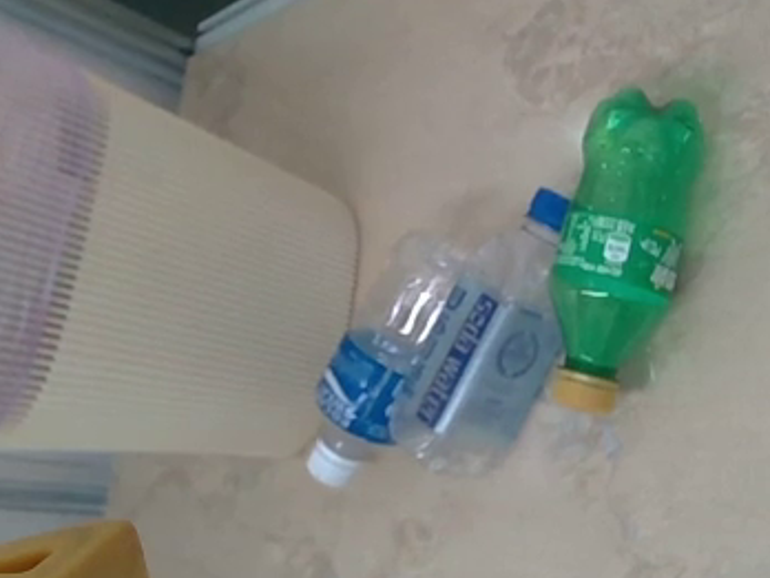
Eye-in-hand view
Is the green bottle narrow enough to fit in the gripper, which opens to 2.6cm? Write 1 for yes and 0 for no.
Answer: 0
Seen from the wrist camera, is moving the blue label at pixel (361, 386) toward the yellow cap at pixel (576, 390) a move to the right or to the left?
Answer: right
hey, in this photo is the white cap at pixel (326, 463) on the left or right side of the blue cap at pixel (547, 209)?
Answer: left
To get to the green bottle, must the blue label move right or left in the picture?
Answer: right
Which direction in the image, down or up, should the green bottle be moved toward the white cap at pixel (326, 463)?
Answer: down
Down or up in the picture: which way must the yellow cap at pixel (576, 390) go to end up at the green bottle?
Answer: up
